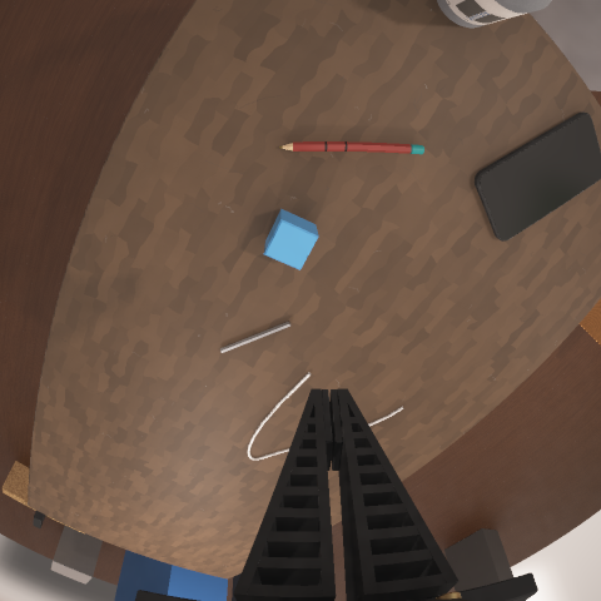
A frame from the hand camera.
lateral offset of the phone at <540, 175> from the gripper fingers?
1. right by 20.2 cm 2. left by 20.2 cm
1
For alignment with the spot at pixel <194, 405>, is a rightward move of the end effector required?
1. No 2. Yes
1
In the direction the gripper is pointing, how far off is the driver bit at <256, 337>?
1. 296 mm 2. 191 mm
2
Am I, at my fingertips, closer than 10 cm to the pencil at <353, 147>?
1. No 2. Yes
1
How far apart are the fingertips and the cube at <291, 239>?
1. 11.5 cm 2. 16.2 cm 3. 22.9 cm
2
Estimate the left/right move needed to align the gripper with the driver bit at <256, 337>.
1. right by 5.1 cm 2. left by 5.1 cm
2
